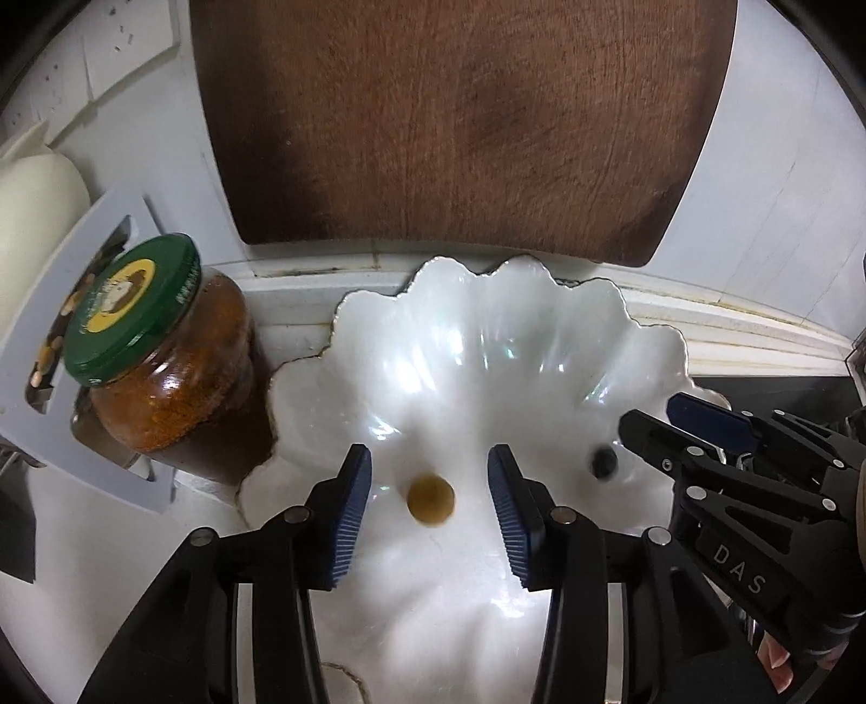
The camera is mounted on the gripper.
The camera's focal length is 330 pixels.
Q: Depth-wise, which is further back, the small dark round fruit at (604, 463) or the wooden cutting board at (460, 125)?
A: the small dark round fruit
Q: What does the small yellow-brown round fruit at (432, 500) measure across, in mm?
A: 28 mm
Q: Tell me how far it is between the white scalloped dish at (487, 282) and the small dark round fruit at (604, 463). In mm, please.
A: 150 mm
